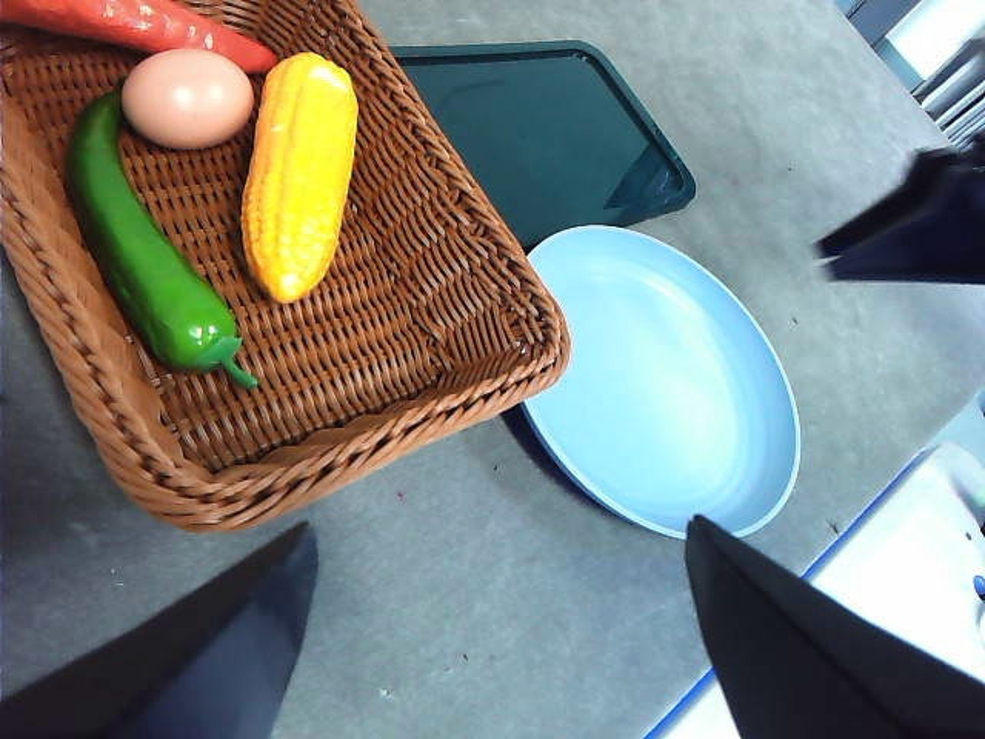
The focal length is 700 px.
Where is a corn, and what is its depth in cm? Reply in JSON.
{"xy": [300, 171], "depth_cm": 30.9}
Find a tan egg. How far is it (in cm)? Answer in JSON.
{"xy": [190, 96], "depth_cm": 31.6}
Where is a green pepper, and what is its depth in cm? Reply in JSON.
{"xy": [146, 254], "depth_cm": 27.5}
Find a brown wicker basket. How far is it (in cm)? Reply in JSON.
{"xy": [448, 330], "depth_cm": 35.2}
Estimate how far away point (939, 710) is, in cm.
6.7
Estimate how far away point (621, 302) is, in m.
0.444
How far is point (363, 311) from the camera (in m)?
0.344
